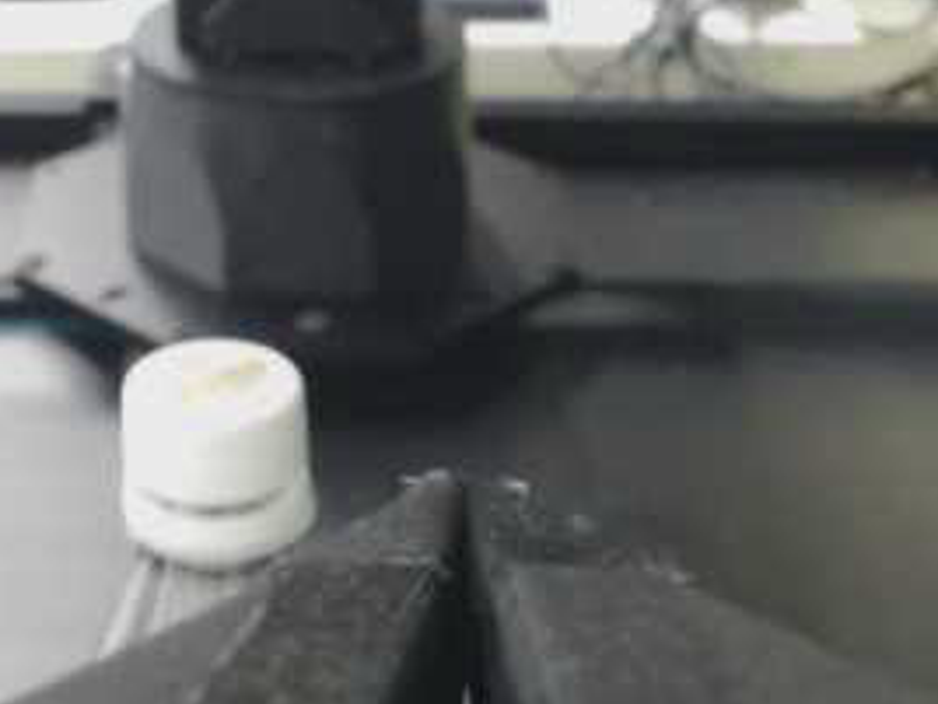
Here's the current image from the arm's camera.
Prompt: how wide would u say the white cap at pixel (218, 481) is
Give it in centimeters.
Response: A gripper closing on the white cap at pixel (218, 481) needs an opening of about 3.2 cm.

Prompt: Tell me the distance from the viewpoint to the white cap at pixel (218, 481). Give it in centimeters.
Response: The white cap at pixel (218, 481) appears at a camera distance of 38.5 cm.

